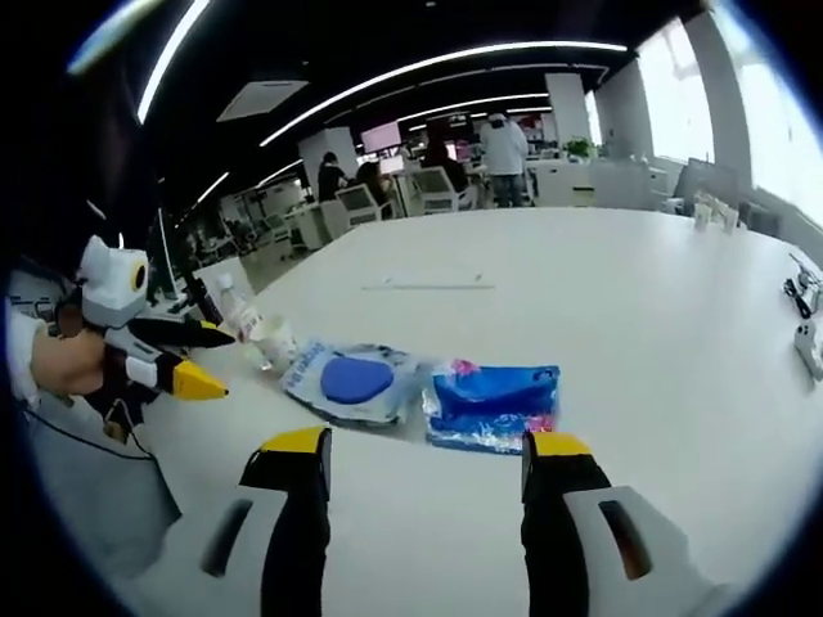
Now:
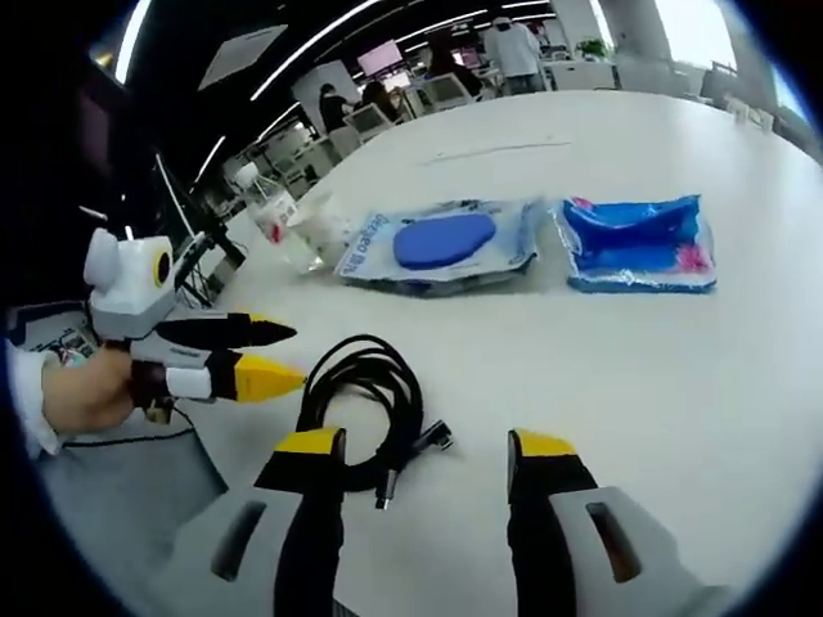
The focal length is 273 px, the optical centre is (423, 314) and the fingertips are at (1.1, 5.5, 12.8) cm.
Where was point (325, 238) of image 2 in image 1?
[275, 355]
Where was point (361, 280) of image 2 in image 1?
[296, 397]
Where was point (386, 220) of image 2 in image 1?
[322, 348]
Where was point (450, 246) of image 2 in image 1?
[357, 387]
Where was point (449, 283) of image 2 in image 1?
[346, 420]
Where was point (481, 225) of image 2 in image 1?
[383, 375]
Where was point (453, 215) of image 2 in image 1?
[368, 359]
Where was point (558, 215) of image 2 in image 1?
[431, 384]
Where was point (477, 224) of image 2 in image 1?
[381, 373]
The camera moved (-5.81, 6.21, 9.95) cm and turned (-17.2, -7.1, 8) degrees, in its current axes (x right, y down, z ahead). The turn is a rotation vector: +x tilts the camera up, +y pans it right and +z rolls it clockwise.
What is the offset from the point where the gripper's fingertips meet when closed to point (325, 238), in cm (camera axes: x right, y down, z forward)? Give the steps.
In image 1: (275, 355)
Lens distortion: too large to triangulate
Estimated depth ≈ 28.9 cm
Right of the camera ≈ -11.2 cm
Down from the camera ≈ -8.7 cm
Offset = (right, down, depth) − fingertips = (-11.2, -8.7, 28.9) − (1.1, 5.5, 12.8) = (-12.3, -14.2, 16.1) cm
If I closed now, would that point be between the fingertips? no
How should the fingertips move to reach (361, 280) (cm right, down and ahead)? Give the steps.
In image 1: (296, 397)
Lens distortion: too large to triangulate
Estimated depth ≈ 28.7 cm
Right of the camera = (x − centre x) × depth / focal length = (361 − 423) × 28.7 / 273 = -6.5 cm
Down from the camera = (y − centre y) × depth / focal length = (280 − 314) × 28.7 / 273 = -3.6 cm
Offset = (right, down, depth) − fingertips = (-6.5, -3.6, 28.7) − (1.1, 5.5, 12.8) = (-7.6, -9.1, 15.9) cm
If I closed now, would that point be between the fingertips? no
